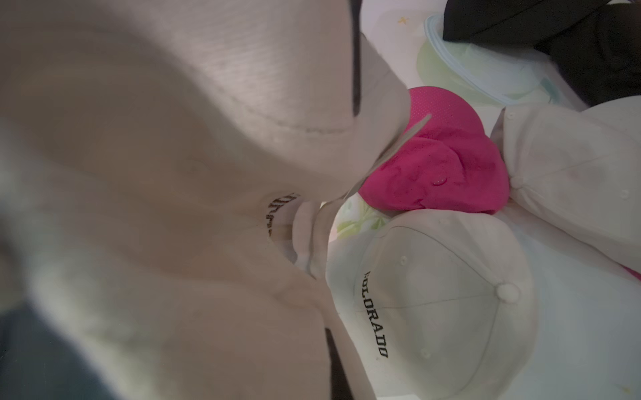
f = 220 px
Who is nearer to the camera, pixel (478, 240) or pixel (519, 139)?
Pixel (478, 240)
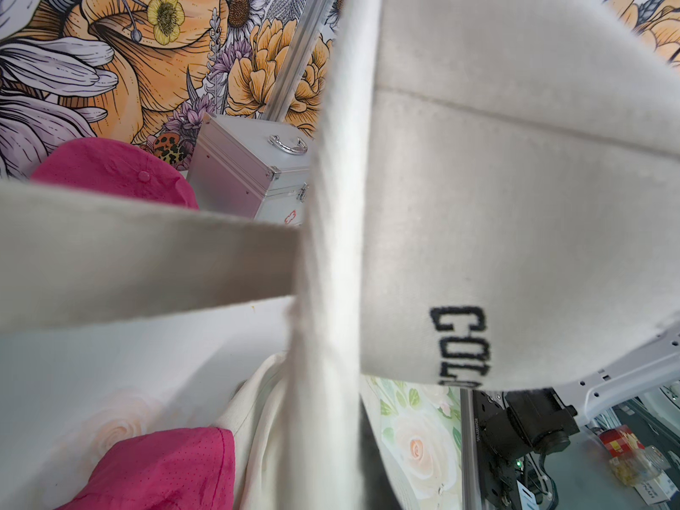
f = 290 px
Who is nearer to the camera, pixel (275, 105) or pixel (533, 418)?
Pixel (533, 418)
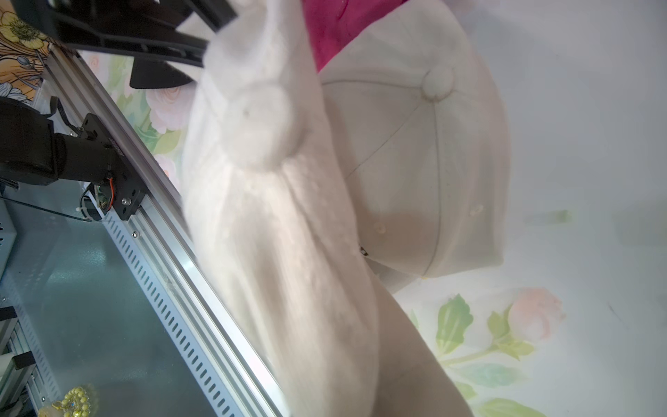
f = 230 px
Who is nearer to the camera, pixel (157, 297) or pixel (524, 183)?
Pixel (524, 183)
